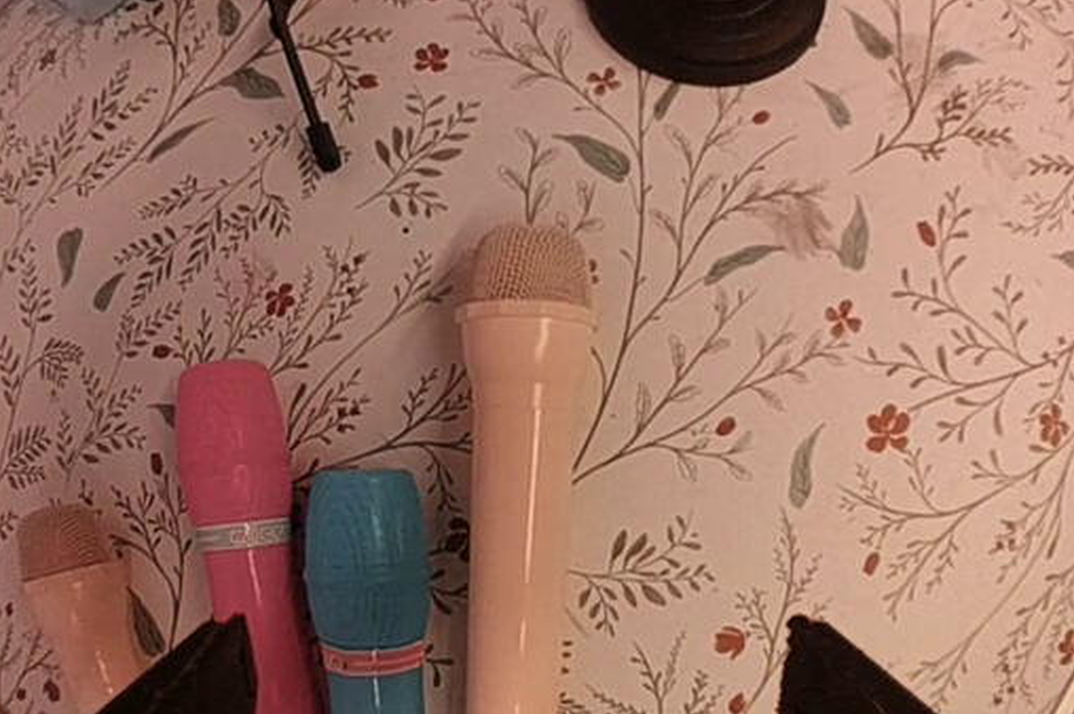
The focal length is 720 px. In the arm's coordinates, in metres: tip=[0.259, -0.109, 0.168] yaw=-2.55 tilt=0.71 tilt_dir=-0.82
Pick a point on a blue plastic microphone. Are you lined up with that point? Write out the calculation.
Blue plastic microphone: at (364, 514)
Spot straight below the gripper: (574, 564)
Offset right in the picture ≈ -0.068 m
Offset up in the picture ≈ 0.018 m
Picture right, in the arm's axes = (cos(yaw), sin(yaw)) = (cos(-2.55), sin(-2.55)) = (-0.830, -0.558)
Picture up, in the arm's axes = (-sin(yaw), cos(yaw)) = (0.558, -0.830)
Move = offset right · picture right + offset up · picture up = -0.068 · (-0.830, -0.558) + 0.018 · (0.558, -0.830) = (0.066, 0.023) m
Goal = tip + move = (0.259, -0.109) + (0.066, 0.023) = (0.325, -0.086) m
Distance to move = √(0.066² + 0.023²) = 0.070 m
Lined up (within 0.02 m)? 0.070 ≥ 0.02, so no
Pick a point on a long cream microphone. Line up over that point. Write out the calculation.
Long cream microphone: at (529, 322)
Spot straight below the gripper: (574, 564)
Offset right in the picture ≈ -0.012 m
Offset up in the picture ≈ 0.079 m
Picture right, in the arm's axes = (cos(yaw), sin(yaw)) = (cos(-2.55), sin(-2.55)) = (-0.830, -0.558)
Picture up, in the arm's axes = (-sin(yaw), cos(yaw)) = (0.558, -0.830)
Move = offset right · picture right + offset up · picture up = -0.012 · (-0.830, -0.558) + 0.079 · (0.558, -0.830) = (0.054, -0.059) m
Goal = tip + move = (0.259, -0.109) + (0.054, -0.059) = (0.313, -0.168) m
Distance to move = √(0.054² + (-0.059)²) = 0.080 m
Already lined up (within 0.02 m)? 0.080 ≥ 0.02, so no
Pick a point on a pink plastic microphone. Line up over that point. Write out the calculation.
Pink plastic microphone: at (229, 417)
Spot straight below the gripper: (574, 564)
Offset right in the picture ≈ -0.120 m
Offset up in the picture ≈ 0.049 m
Picture right, in the arm's axes = (cos(yaw), sin(yaw)) = (cos(-2.55), sin(-2.55)) = (-0.830, -0.558)
Picture up, in the arm's axes = (-sin(yaw), cos(yaw)) = (0.558, -0.830)
Move = offset right · picture right + offset up · picture up = -0.120 · (-0.830, -0.558) + 0.049 · (0.558, -0.830) = (0.127, 0.026) m
Goal = tip + move = (0.259, -0.109) + (0.127, 0.026) = (0.386, -0.083) m
Distance to move = √(0.127² + 0.026²) = 0.130 m
Already lined up (within 0.02 m)? 0.130 ≥ 0.02, so no
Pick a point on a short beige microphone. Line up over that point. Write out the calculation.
Short beige microphone: at (75, 575)
Spot straight below the gripper: (574, 564)
Offset right in the picture ≈ -0.193 m
Offset up in the picture ≈ -0.017 m
Picture right, in the arm's axes = (cos(yaw), sin(yaw)) = (cos(-2.55), sin(-2.55)) = (-0.830, -0.558)
Picture up, in the arm's axes = (-sin(yaw), cos(yaw)) = (0.558, -0.830)
Move = offset right · picture right + offset up · picture up = -0.193 · (-0.830, -0.558) + (-0.017) · (0.558, -0.830) = (0.151, 0.122) m
Goal = tip + move = (0.259, -0.109) + (0.151, 0.122) = (0.410, 0.013) m
Distance to move = √(0.151² + 0.122²) = 0.194 m
Already lined up (within 0.02 m)? 0.194 ≥ 0.02, so no
